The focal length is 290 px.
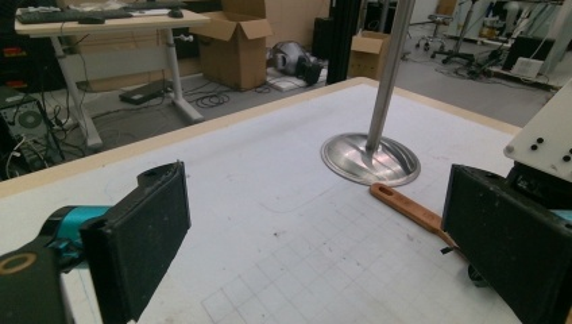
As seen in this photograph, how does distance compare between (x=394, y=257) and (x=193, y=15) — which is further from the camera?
(x=193, y=15)

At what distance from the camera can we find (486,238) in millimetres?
75

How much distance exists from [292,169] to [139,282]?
1.174ft

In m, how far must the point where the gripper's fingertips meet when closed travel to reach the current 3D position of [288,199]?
0.256

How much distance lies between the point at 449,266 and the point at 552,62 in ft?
12.533

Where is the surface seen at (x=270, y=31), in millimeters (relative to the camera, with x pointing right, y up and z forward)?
(-125, 1032, 2312)

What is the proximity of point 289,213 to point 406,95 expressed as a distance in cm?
50.2

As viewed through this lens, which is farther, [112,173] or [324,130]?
[324,130]

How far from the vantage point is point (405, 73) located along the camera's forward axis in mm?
3232

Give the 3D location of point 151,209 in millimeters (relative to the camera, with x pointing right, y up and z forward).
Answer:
(-31, -11, 68)

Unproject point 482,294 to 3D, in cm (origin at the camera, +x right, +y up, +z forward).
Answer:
(18.0, -12.2, 26.7)

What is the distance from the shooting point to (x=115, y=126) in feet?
5.923

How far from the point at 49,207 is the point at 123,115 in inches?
71.42

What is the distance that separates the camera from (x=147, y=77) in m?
2.322

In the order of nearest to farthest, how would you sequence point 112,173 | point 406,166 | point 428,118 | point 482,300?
point 482,300
point 112,173
point 406,166
point 428,118

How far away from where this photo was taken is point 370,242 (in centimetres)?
31.3

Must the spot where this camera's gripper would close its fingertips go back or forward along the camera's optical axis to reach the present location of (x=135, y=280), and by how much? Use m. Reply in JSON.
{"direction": "back", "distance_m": 0.053}

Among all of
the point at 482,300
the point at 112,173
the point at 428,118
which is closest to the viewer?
the point at 482,300

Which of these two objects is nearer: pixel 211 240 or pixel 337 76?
pixel 211 240

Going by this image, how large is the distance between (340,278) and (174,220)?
0.761ft

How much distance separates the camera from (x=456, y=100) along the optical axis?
2.634 metres

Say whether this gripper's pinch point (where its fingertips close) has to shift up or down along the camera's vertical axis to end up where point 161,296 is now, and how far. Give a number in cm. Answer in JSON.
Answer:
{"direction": "down", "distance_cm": 10.9}

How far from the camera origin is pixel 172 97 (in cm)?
216.2

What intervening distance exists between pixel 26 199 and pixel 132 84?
2247mm

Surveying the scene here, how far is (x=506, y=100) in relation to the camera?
2688 millimetres

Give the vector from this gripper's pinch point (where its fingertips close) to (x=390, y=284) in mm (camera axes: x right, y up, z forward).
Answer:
(88, -106, 159)

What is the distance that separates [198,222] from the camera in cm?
32.7
